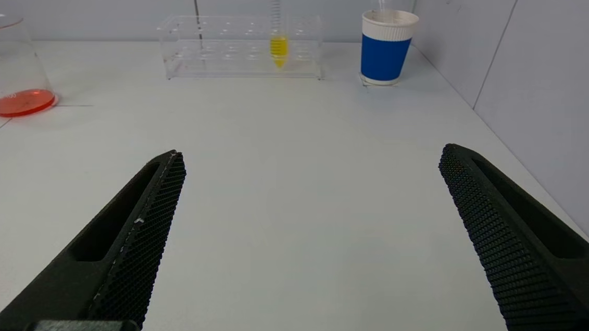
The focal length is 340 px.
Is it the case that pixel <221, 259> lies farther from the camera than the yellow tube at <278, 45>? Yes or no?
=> no
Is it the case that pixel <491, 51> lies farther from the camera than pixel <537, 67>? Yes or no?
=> yes
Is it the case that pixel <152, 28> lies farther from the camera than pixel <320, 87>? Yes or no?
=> yes
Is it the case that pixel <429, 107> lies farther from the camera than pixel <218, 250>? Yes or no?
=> yes
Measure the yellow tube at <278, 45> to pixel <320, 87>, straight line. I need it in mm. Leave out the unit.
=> 87
